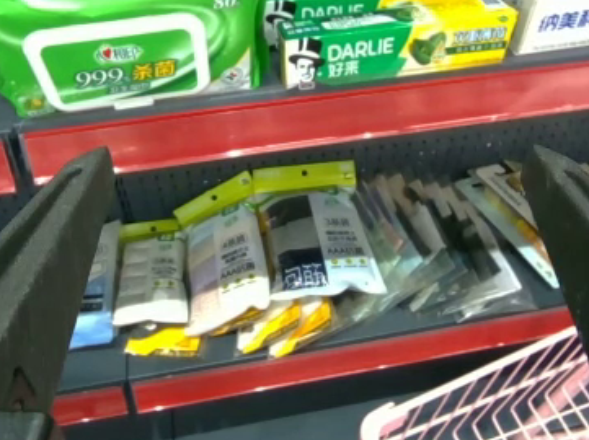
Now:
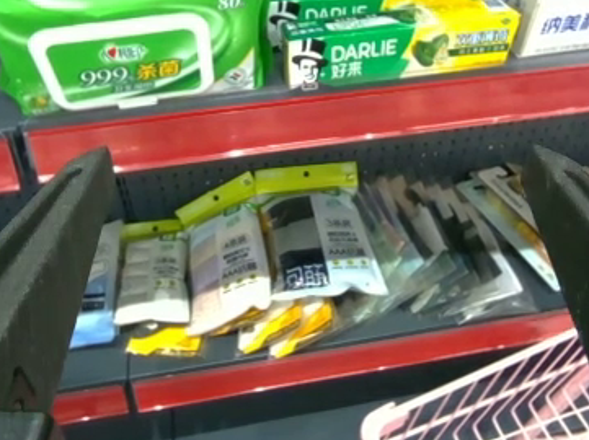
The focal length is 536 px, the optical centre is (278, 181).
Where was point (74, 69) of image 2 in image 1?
[69, 70]
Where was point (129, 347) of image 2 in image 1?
[128, 348]
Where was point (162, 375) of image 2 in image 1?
[162, 376]
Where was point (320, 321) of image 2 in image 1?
[319, 321]
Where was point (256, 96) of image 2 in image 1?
[253, 96]
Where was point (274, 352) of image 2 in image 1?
[274, 352]
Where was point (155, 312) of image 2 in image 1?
[154, 312]
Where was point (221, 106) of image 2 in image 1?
[218, 106]
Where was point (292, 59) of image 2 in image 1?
[289, 58]
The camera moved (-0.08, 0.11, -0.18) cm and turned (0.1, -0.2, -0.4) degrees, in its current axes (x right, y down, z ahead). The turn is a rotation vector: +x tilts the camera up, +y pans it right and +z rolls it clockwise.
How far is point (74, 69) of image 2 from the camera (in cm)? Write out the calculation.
In image 1: (69, 70)
Lens distortion: small
Corrected for the turn = (69, 70) rotated by (-0.1, 0.2, 0.4) degrees = (72, 70)
Shift in x = 72 − 74 = -2 px, too small to triangulate
Depth by eye ≈ 36.6 cm
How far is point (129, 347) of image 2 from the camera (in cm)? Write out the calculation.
In image 1: (128, 348)
Lens distortion: small
Corrected for the turn = (128, 348) rotated by (-0.1, 0.2, 0.4) degrees = (129, 348)
Shift in y = 348 − 347 = 1 px, too small to triangulate
Depth by eye ≈ 77.8 cm
